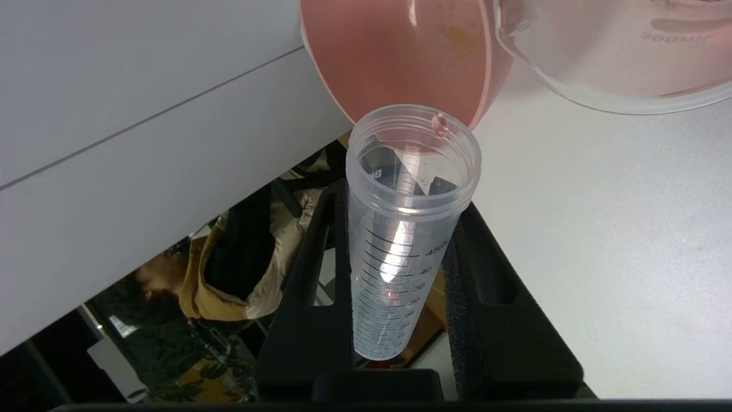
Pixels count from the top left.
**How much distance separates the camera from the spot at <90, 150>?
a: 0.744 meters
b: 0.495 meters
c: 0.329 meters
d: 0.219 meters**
c

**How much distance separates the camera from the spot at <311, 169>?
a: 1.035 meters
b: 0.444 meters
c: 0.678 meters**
a

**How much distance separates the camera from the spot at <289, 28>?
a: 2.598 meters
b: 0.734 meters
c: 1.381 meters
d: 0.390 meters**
d

